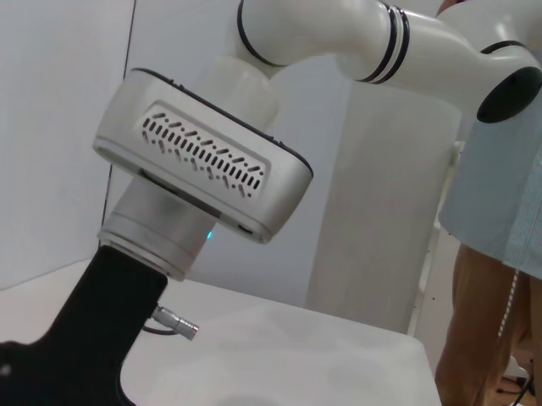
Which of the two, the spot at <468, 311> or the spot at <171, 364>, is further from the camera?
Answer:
spot at <468, 311>
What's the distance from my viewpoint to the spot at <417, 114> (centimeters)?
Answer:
184
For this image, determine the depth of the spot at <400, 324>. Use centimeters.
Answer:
199
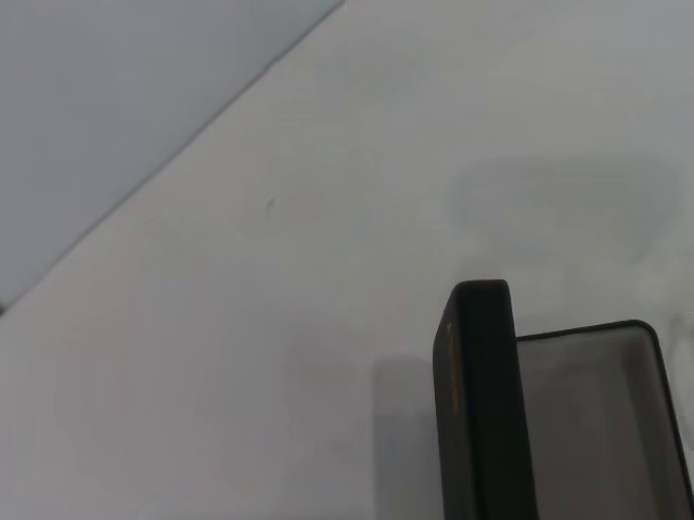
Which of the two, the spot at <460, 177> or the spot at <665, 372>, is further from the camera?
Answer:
spot at <460, 177>
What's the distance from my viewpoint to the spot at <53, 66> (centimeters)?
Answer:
29
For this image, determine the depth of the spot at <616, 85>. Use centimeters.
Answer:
35
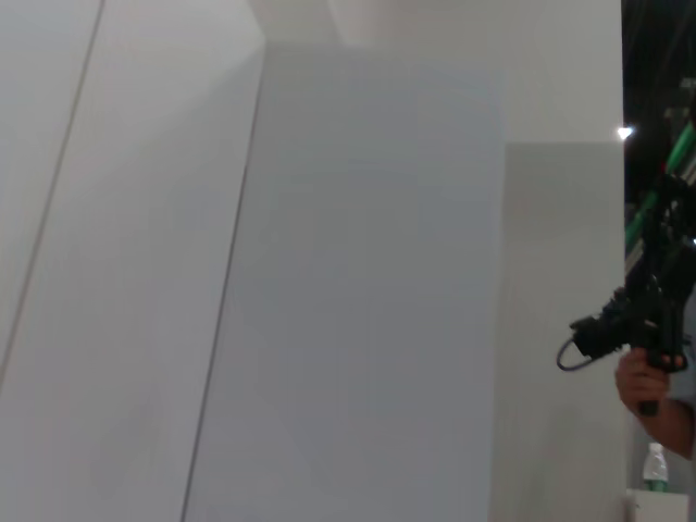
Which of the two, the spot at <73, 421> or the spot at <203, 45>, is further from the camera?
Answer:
spot at <203, 45>
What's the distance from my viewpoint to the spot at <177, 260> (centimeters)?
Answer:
79
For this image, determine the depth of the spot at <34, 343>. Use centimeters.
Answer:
55
